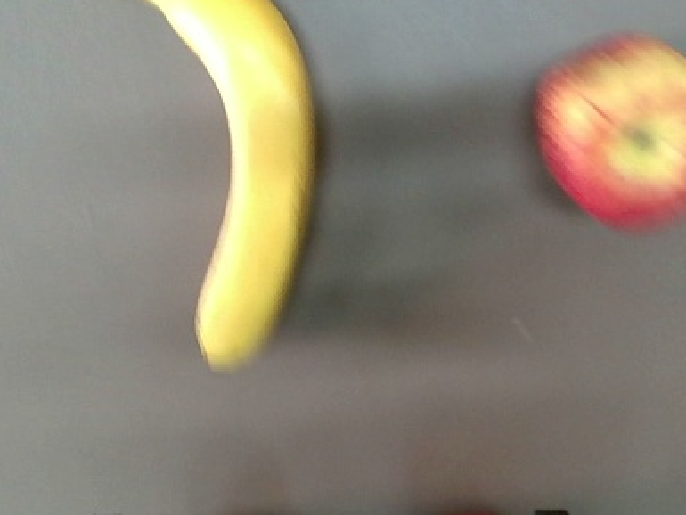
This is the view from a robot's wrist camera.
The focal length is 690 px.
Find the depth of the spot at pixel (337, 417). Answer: Around 0.370 meters
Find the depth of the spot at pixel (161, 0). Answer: Around 0.291 meters
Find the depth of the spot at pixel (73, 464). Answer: Around 0.399 meters
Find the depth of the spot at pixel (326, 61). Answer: Around 0.309 meters
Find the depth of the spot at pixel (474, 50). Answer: Around 0.301 meters
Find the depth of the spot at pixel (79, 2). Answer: Around 0.312 meters
